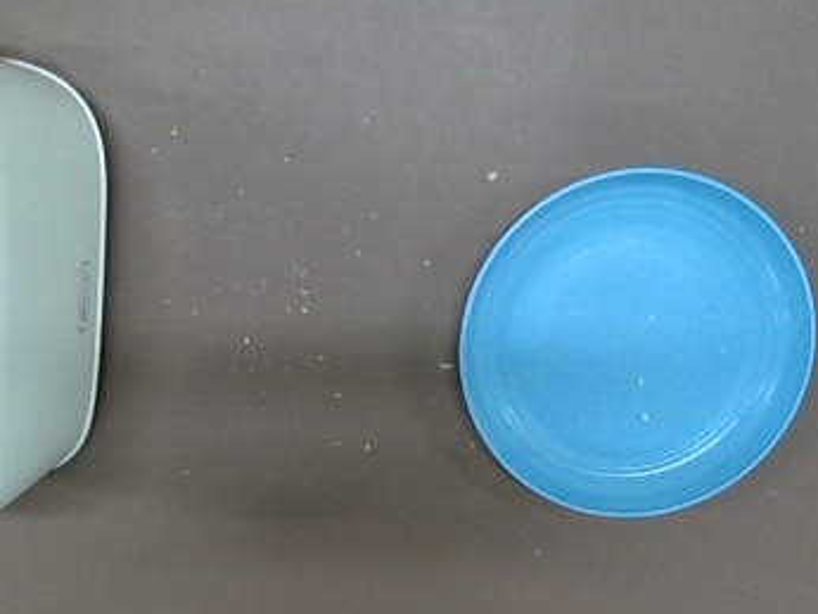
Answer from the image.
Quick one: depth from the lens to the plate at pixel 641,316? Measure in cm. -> around 52.8 cm
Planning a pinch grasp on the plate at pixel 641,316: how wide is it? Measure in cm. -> around 19.9 cm
